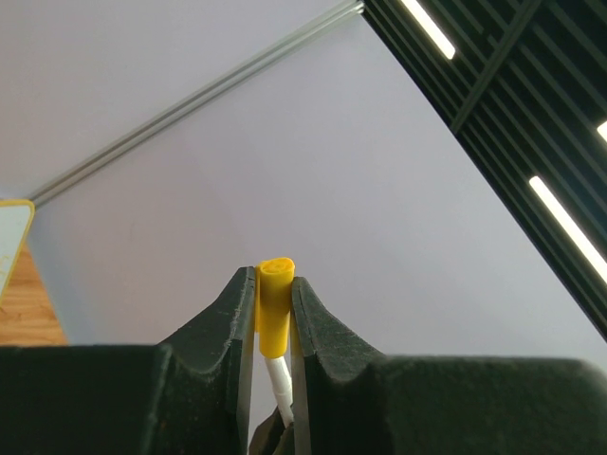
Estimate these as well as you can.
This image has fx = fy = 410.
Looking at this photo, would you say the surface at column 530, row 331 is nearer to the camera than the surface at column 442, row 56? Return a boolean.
True
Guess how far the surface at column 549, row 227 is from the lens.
About 256.1 centimetres from the camera.
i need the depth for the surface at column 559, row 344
The camera is 77.1 centimetres from the surface at column 559, row 344.
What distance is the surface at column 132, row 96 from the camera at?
84.2 centimetres.
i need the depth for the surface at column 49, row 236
Around 93.0 centimetres.
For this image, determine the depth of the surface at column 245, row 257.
87.9 centimetres, roughly.
